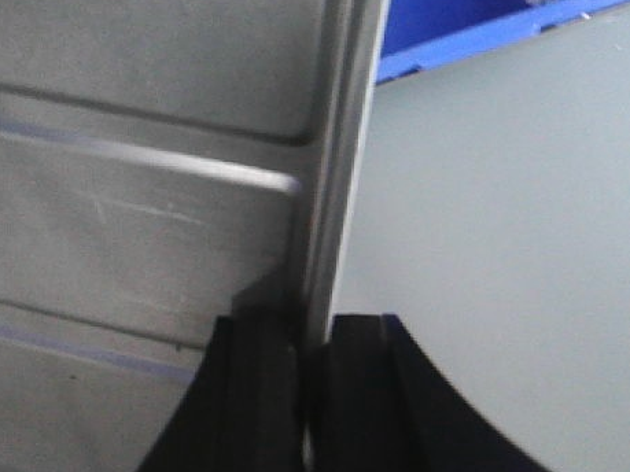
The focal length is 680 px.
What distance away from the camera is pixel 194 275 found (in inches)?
4.72

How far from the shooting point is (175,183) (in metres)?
0.117

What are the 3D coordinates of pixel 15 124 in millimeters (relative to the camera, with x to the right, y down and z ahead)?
(-50, -19, 113)

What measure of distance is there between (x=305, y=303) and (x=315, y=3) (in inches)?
1.89

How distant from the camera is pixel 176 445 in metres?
0.080

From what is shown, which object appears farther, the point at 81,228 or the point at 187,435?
the point at 81,228

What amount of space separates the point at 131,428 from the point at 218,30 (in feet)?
0.289

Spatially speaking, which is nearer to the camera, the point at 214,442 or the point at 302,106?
the point at 214,442

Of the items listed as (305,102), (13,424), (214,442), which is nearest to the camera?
(214,442)

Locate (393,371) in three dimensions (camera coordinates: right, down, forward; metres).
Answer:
(0.010, 0.018, 0.094)

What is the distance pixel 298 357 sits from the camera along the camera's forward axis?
10.5cm

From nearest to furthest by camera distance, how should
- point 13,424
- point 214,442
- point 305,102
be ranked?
point 214,442 < point 305,102 < point 13,424

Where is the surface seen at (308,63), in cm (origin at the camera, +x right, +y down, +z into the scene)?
(-0.1, -2.6, 10.2)

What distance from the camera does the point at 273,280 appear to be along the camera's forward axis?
0.118 meters

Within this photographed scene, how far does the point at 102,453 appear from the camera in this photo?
0.154m

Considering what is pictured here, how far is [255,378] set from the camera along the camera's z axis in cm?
9.2

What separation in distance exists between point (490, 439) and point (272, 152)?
55 millimetres

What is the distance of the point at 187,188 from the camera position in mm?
117

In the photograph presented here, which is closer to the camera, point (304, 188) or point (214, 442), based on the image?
point (214, 442)

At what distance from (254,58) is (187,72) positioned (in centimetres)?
1.2

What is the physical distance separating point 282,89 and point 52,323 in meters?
0.065

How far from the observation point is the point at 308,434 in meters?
0.097
